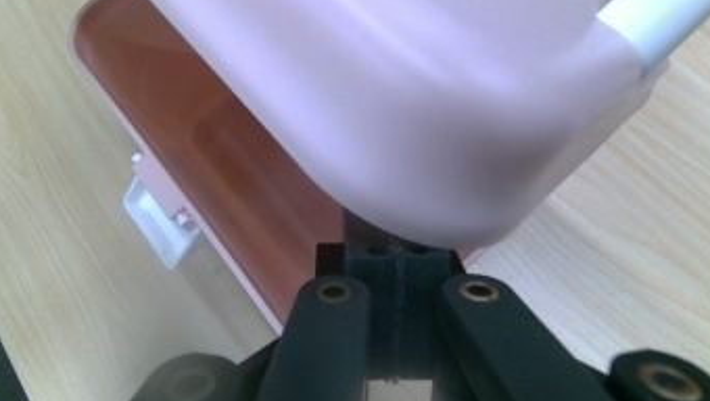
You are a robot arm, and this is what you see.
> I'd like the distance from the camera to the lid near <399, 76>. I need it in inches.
~3.0 in.
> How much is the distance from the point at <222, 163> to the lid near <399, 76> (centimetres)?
~25.9 cm.
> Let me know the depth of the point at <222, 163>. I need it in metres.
~0.315 m.
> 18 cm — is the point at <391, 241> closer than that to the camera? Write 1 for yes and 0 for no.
1
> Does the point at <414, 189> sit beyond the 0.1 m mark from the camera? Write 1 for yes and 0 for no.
0
